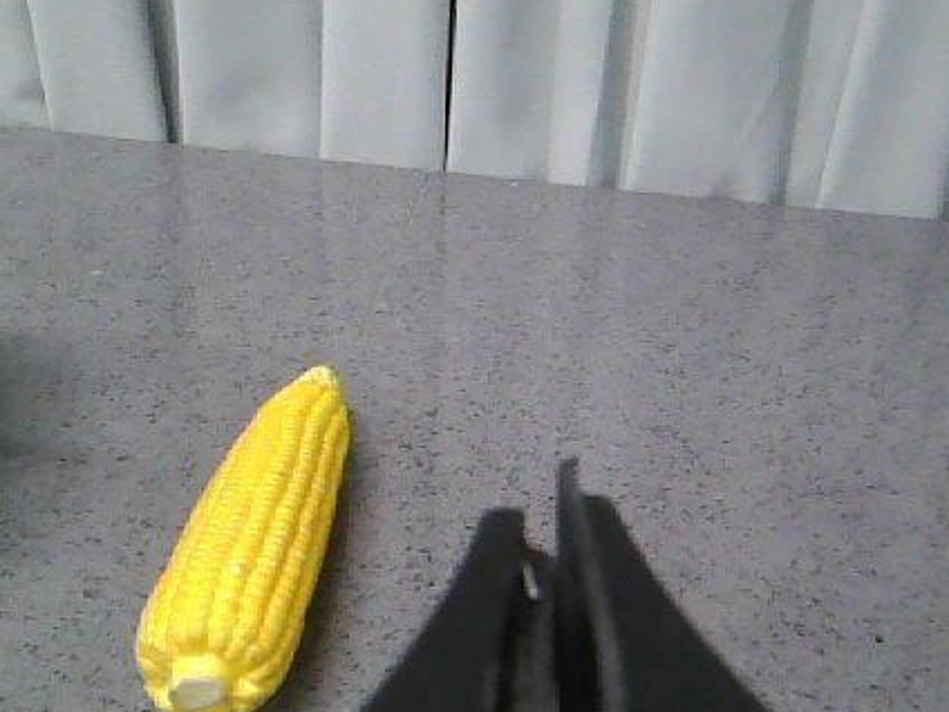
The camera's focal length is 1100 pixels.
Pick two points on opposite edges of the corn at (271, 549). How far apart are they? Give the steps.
True size ≈ 4.7 cm
Opposite edges: (190, 519), (318, 567)
Apparent size = √((318 − 190)² + (567 − 519)²) = 137 px
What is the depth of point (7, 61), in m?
0.784
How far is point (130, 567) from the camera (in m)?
0.421
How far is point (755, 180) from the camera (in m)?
0.788
